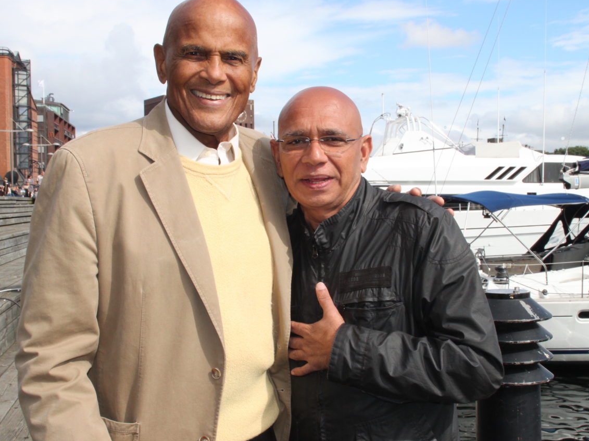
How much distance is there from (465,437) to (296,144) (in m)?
7.06

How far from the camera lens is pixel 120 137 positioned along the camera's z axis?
176 cm

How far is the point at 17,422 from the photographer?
3.43 m

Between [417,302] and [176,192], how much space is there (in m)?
0.89

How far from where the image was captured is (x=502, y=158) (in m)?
19.9

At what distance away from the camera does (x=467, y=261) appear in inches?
71.6

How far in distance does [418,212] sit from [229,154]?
2.43 feet

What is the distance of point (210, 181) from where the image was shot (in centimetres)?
191

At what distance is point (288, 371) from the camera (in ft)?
6.60

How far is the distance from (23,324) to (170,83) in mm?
921

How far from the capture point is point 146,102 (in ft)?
17.1

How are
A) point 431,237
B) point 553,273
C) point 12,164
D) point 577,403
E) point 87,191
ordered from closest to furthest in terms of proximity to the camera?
1. point 87,191
2. point 431,237
3. point 577,403
4. point 553,273
5. point 12,164

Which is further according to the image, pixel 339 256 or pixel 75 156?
pixel 339 256

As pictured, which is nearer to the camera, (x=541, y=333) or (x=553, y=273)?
(x=541, y=333)

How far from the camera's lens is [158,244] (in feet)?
5.40

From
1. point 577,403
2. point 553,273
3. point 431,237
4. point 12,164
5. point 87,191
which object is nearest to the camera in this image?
point 87,191

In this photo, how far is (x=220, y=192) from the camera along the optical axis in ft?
6.30

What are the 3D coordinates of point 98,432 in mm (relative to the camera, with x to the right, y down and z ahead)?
(-547, 592, 1543)

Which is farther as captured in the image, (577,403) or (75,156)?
(577,403)

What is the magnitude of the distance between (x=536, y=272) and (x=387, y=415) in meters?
11.3

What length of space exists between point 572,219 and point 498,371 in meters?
12.1

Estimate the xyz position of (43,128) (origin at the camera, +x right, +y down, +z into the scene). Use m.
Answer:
(-36.26, -13.31, 80.12)

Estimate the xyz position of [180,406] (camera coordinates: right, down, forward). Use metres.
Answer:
(-0.35, 0.58, 1.70)
